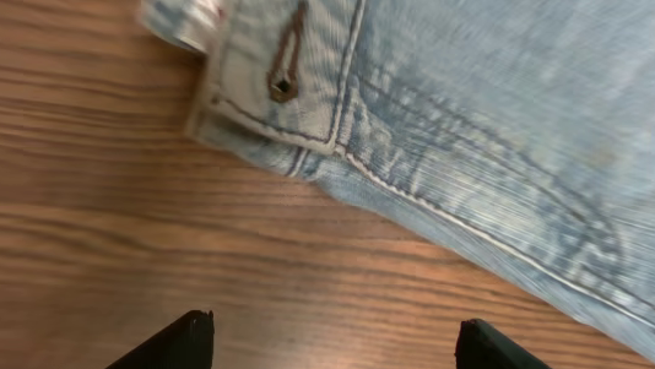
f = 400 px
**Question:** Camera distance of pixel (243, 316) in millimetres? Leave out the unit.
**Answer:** 177

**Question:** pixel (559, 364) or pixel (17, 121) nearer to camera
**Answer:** pixel (17, 121)

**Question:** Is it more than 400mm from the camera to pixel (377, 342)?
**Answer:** No

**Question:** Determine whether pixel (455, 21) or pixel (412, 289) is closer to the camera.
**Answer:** pixel (455, 21)

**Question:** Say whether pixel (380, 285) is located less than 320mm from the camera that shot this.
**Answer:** Yes

